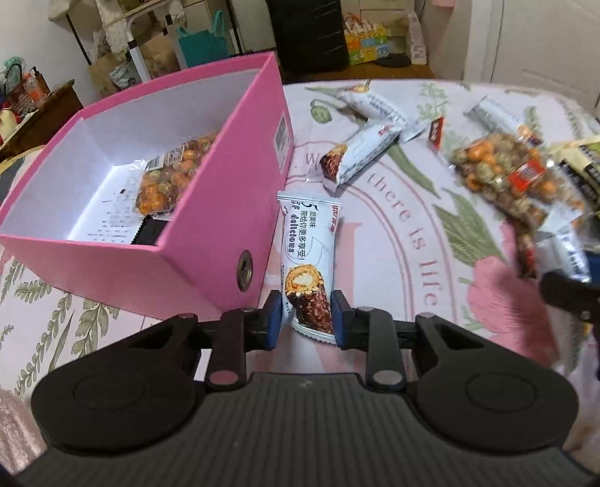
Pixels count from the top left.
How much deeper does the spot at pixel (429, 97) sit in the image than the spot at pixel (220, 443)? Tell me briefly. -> Depth difference is 27.8 cm.
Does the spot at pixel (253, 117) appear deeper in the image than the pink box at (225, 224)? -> Yes.
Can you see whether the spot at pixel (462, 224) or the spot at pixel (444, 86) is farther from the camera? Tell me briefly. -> The spot at pixel (444, 86) sits farther back.
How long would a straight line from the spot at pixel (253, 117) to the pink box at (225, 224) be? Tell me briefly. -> My estimate is 7.6 cm.
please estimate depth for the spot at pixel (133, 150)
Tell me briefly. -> It's 31.9 cm away.
